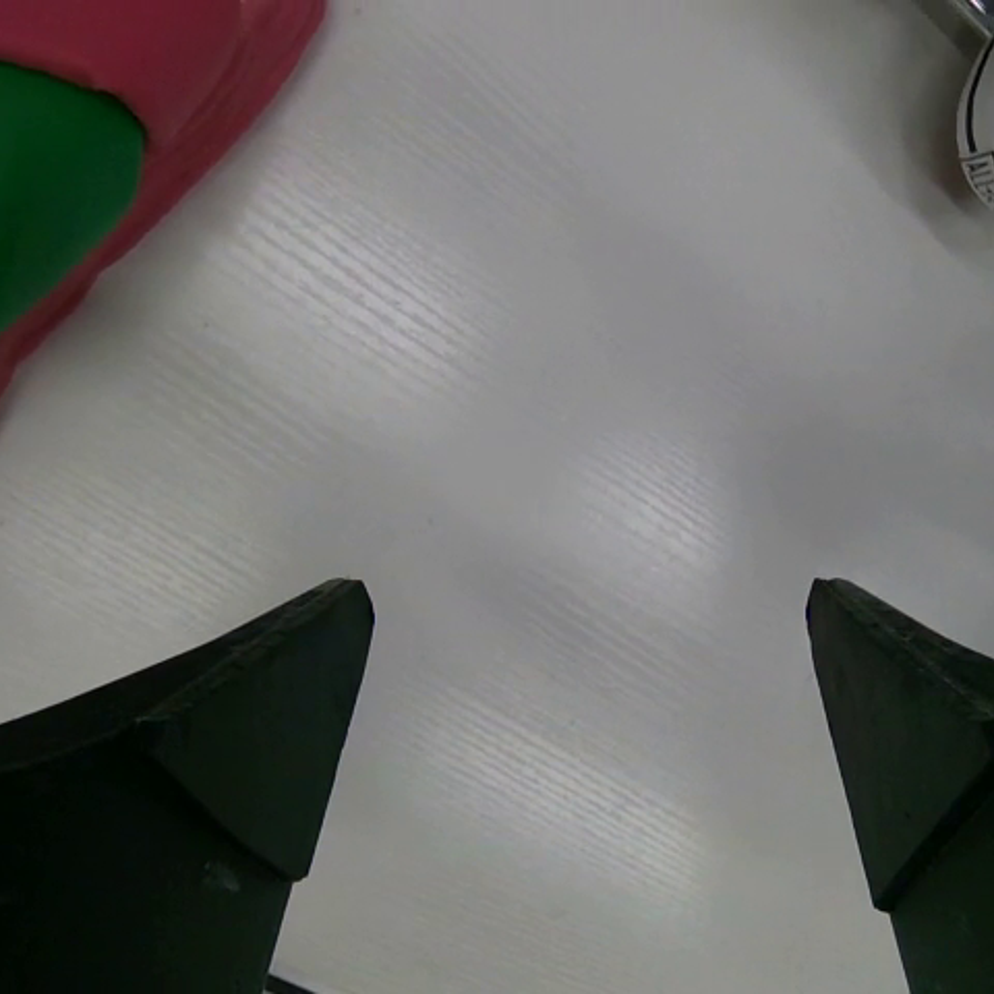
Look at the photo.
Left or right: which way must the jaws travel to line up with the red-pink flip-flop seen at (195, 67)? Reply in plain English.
Should be left.

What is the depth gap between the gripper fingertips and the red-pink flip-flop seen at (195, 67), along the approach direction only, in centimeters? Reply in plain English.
About 13.1cm along the axis.

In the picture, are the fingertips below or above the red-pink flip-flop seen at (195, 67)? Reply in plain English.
In the picture, the fingertips are below the red-pink flip-flop seen at (195, 67).

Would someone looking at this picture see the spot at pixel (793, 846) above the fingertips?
No.

